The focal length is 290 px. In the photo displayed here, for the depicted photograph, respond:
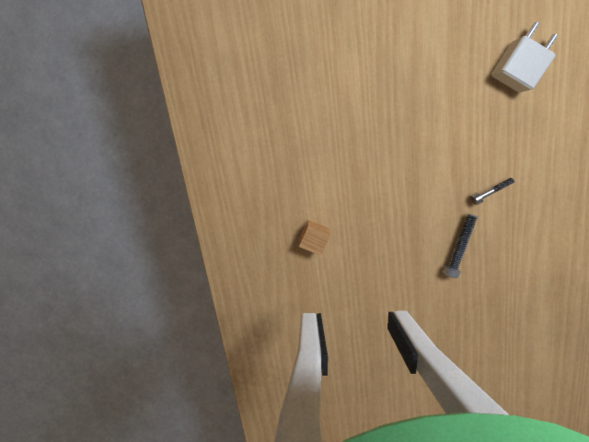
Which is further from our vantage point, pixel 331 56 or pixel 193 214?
pixel 193 214

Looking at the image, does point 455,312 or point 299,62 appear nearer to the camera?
point 299,62

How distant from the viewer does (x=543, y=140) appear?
0.270 metres

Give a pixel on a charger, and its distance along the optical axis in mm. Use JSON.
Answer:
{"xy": [525, 62], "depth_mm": 239}

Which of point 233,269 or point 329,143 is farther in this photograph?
point 233,269

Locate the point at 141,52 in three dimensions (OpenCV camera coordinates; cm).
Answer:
(-42.9, -47.2, 81.5)

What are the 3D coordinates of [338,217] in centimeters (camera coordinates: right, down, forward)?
(4.4, -0.3, 29.4)

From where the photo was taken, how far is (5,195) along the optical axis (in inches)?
36.60

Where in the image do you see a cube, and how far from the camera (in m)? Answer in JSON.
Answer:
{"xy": [314, 238], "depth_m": 0.276}

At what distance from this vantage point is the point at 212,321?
102.4cm

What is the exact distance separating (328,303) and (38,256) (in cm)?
111.6

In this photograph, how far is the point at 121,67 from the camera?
0.826m

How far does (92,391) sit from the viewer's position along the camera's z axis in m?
1.115

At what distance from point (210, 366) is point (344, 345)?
0.914 m

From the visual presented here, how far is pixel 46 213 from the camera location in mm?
941

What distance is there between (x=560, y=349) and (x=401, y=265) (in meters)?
0.208

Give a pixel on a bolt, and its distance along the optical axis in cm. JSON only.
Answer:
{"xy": [460, 248], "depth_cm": 28.7}

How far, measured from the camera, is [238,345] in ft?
1.098

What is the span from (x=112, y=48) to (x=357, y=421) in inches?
40.95

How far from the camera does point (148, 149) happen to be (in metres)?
0.881
